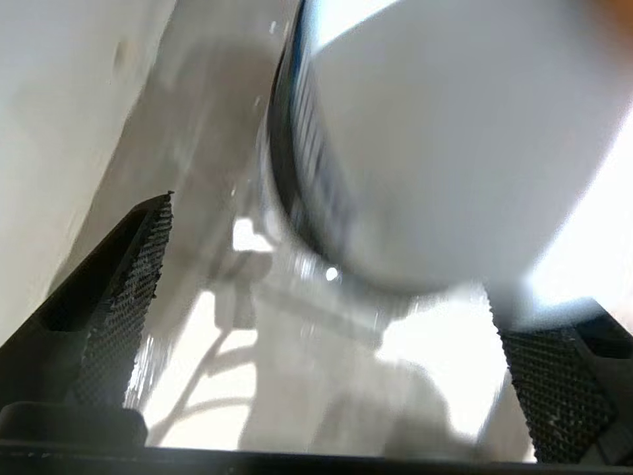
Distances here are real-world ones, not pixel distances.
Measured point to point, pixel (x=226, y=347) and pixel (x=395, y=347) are 12.4 cm apart.
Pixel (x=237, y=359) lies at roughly 29.9 cm from the camera.
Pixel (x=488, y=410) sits 33.1 cm from the camera.
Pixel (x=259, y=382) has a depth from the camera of 30.1 cm.
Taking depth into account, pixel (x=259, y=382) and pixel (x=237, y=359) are 2.3 cm apart.
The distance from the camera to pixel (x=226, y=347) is 29.8 cm.
